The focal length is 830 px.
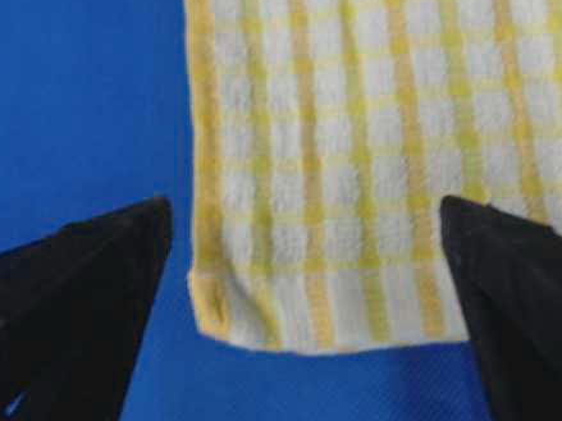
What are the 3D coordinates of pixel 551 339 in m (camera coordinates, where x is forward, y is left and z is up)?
(0.101, -0.033, -0.016)

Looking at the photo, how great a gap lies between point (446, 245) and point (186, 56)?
110 mm

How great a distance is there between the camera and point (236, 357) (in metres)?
0.21

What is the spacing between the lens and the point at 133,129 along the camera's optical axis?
0.23 m

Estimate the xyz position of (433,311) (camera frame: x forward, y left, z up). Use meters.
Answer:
(0.196, -0.036, -0.024)

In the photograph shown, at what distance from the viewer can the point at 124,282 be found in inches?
5.15

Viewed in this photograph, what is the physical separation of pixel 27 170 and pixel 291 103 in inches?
3.22

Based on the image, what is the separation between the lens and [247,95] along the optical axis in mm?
214

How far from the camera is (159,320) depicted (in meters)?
0.22

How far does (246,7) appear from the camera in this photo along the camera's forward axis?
221 mm

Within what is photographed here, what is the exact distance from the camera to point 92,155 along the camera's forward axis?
0.23 m

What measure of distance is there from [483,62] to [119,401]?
124 mm

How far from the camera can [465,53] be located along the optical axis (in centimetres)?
20.5

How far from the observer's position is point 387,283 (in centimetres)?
20.1

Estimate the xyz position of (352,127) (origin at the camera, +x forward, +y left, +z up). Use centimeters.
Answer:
(20.9, -1.8, 2.1)

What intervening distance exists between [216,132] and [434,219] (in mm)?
59

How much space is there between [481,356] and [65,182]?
0.14 metres
